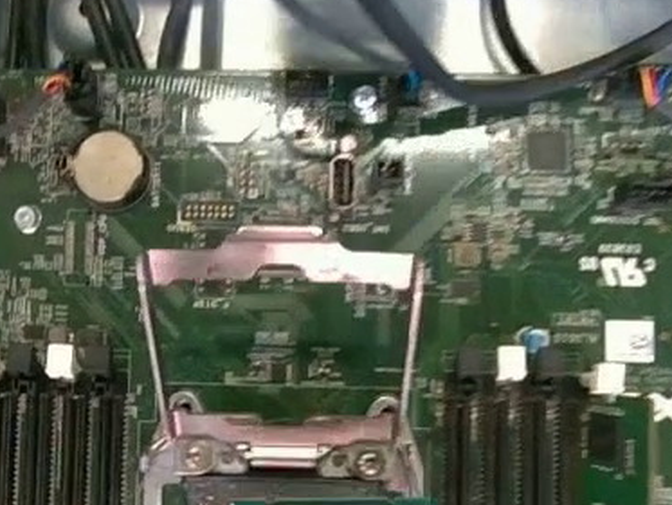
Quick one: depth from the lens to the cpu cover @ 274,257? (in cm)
19.7
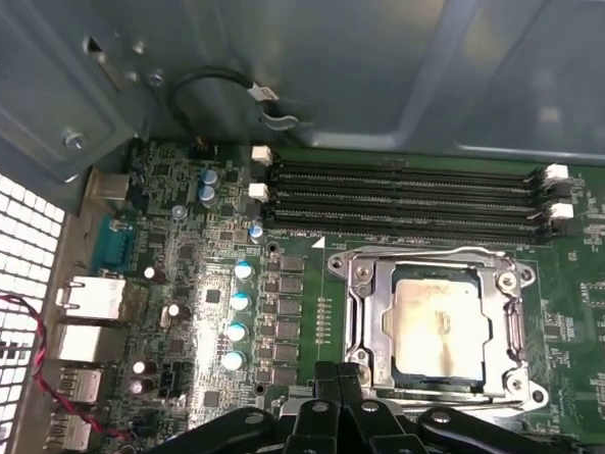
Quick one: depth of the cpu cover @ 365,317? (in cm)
18.8
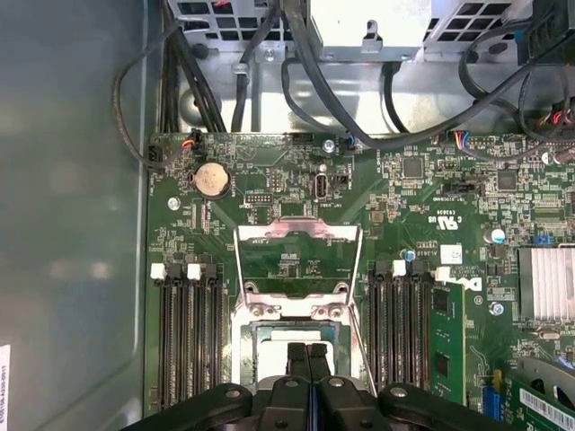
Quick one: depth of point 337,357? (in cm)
20.8
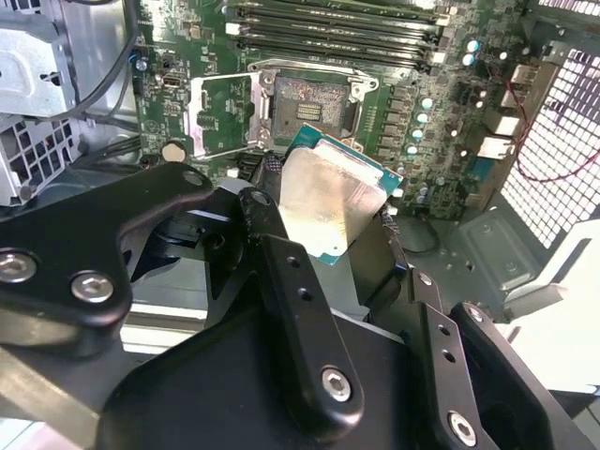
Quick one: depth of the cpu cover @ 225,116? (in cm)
31.1
